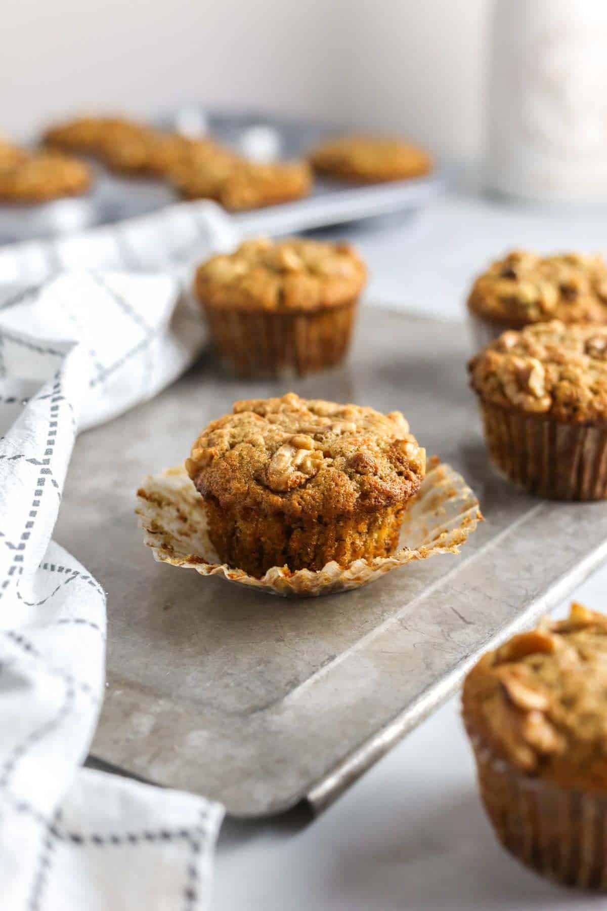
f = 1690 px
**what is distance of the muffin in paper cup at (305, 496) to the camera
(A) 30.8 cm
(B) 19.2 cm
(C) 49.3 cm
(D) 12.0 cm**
C

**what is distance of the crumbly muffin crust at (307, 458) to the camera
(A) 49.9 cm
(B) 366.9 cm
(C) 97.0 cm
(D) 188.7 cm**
A

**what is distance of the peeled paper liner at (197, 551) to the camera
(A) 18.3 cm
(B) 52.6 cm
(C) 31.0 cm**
B

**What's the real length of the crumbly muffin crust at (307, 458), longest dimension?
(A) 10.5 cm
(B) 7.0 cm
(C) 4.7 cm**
B

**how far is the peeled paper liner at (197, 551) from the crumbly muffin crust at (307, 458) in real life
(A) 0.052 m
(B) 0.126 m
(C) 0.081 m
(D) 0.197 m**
A

